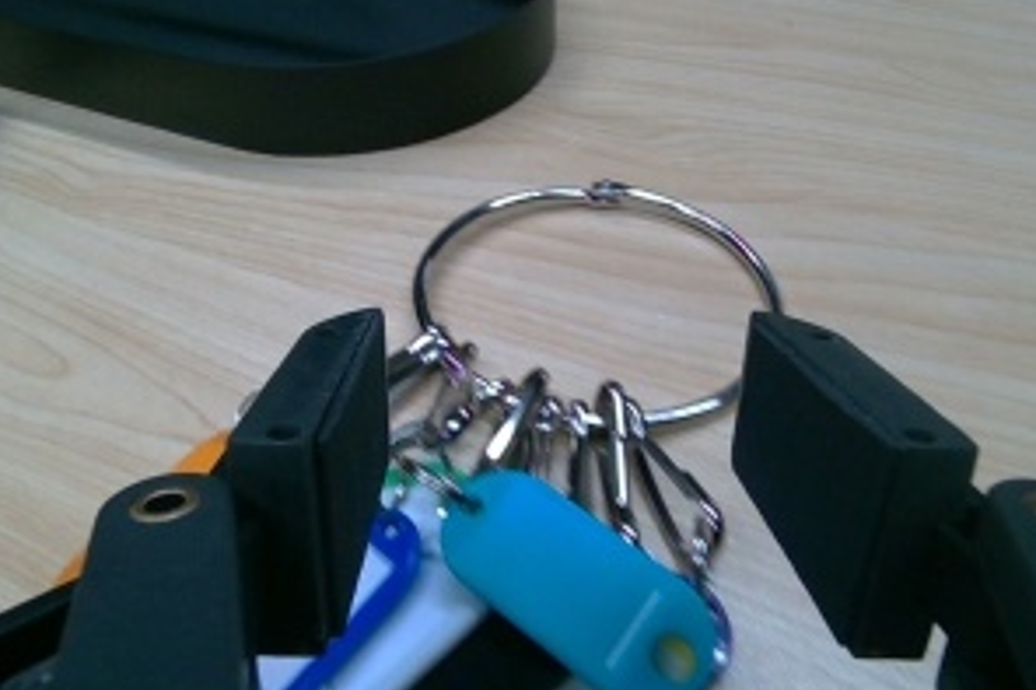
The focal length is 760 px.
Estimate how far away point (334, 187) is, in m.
0.228
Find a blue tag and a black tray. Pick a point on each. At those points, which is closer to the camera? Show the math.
Blue tag: pixel (603, 607), depth ≈ 11.4 cm
Black tray: pixel (278, 36), depth ≈ 30.3 cm
Depths: 11.4 < 30.3
Closer to the camera: blue tag
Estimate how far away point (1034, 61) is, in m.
0.269
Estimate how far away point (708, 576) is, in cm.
13.6
